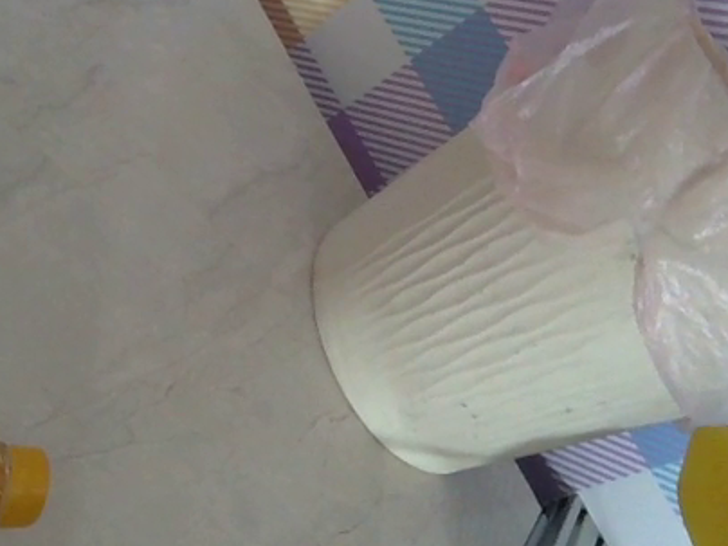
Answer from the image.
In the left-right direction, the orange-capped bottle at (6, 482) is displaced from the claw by 117 mm to the left.
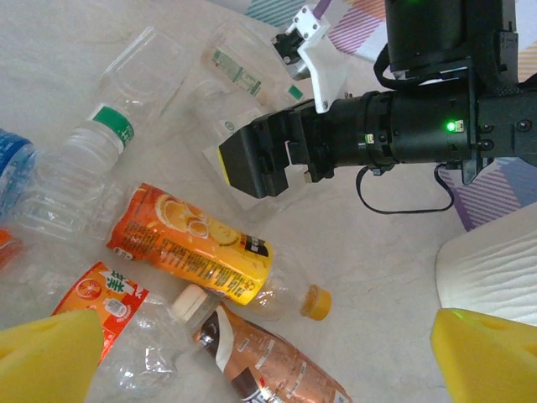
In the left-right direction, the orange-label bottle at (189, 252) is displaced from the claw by 57 mm to the left.
